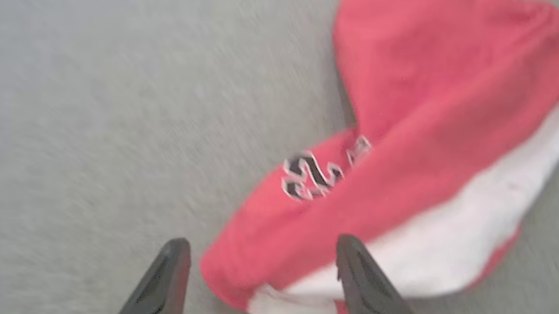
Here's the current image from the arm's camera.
The camera's distance to the surface at (147, 71) comes out to 23 centimeters.
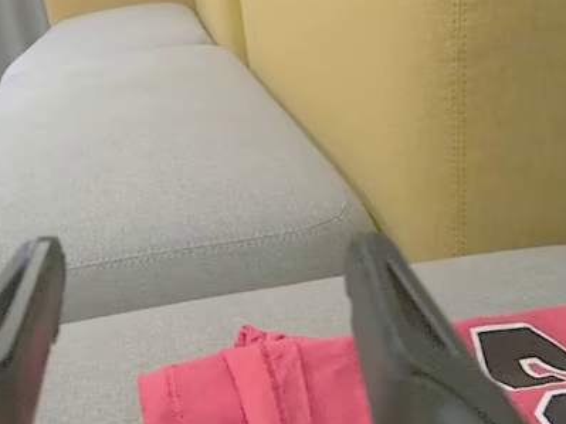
The camera's distance to the surface at (84, 23) comes out to 235 centimeters.
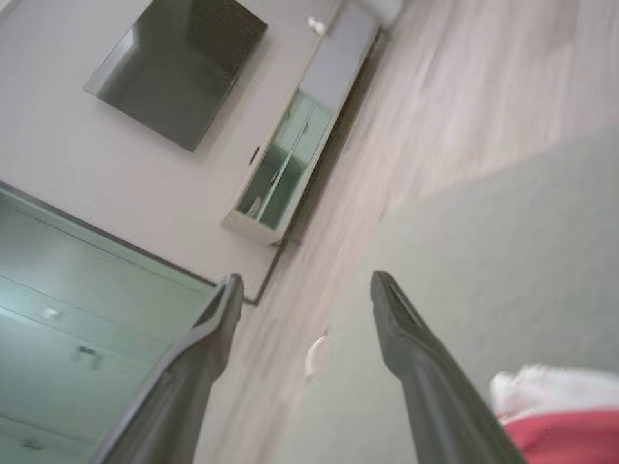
The camera's distance to the surface at (157, 325) comes out to 317 centimeters.
